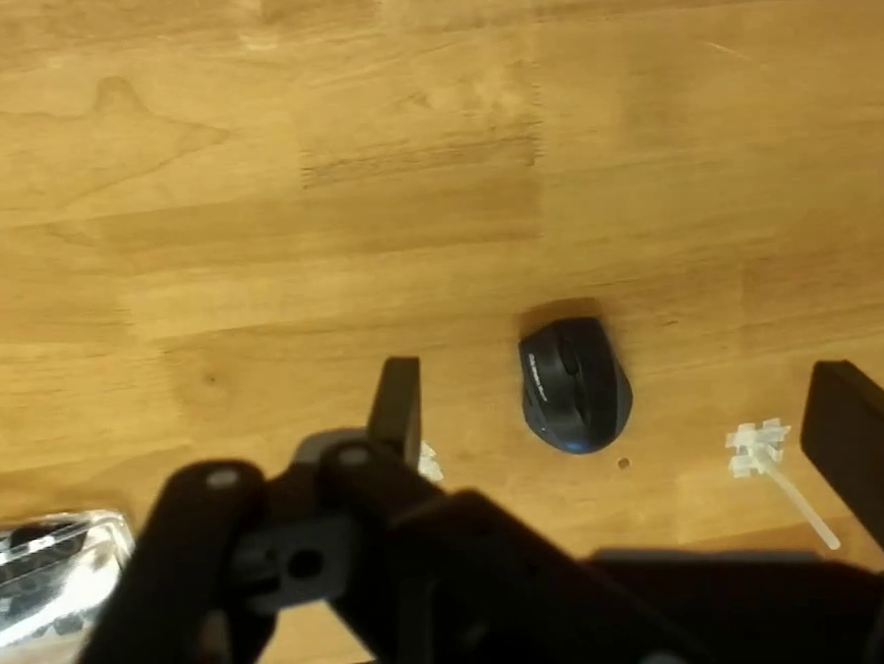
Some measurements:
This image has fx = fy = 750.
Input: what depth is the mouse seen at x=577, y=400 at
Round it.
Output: Its depth is about 48 centimetres.
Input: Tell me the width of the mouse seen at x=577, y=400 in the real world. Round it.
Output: 7 centimetres wide.
